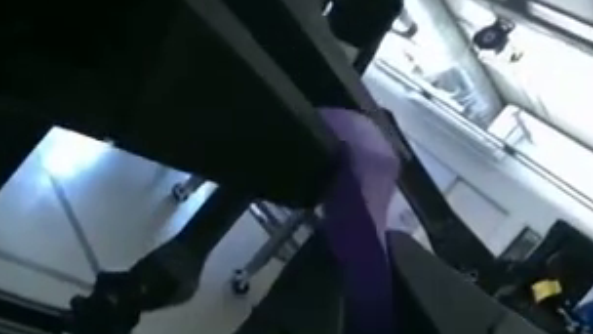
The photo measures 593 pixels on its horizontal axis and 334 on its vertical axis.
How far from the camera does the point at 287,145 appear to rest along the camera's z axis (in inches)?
3.85

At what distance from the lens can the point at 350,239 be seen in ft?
0.309

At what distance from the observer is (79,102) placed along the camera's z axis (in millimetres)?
98

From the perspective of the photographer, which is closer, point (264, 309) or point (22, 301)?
point (264, 309)

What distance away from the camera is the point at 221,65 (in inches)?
3.75

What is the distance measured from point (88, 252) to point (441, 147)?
9.351 ft

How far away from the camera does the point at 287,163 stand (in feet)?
0.323

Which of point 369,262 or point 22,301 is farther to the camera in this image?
point 22,301

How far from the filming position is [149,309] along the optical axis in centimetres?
73.3

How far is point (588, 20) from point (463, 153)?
1326 millimetres

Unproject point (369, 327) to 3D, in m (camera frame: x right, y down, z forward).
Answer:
(0.010, 0.023, 0.090)

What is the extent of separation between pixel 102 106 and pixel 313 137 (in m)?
0.033

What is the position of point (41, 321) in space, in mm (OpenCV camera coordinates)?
(-280, 170, 700)

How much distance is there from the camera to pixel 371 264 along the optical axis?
93 mm

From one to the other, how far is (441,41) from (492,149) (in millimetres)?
943

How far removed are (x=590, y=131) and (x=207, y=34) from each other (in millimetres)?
5155

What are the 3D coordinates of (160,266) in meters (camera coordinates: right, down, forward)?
(-0.151, 0.111, 0.709)

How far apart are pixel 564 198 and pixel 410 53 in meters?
1.613

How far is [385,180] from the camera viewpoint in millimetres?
100

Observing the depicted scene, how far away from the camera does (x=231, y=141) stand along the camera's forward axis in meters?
0.099
